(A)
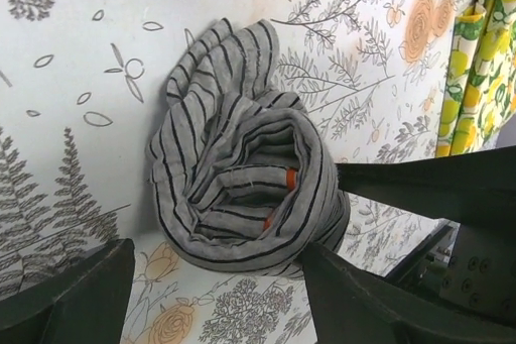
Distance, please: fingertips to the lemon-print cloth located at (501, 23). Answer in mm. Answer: 324mm
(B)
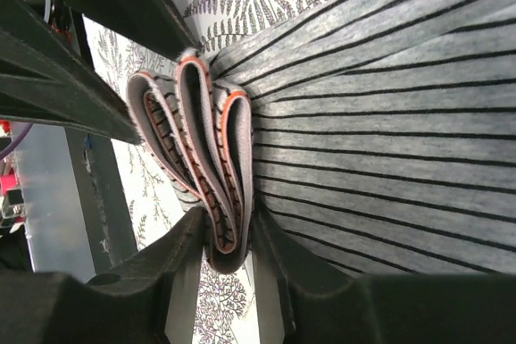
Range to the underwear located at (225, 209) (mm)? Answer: 131mm
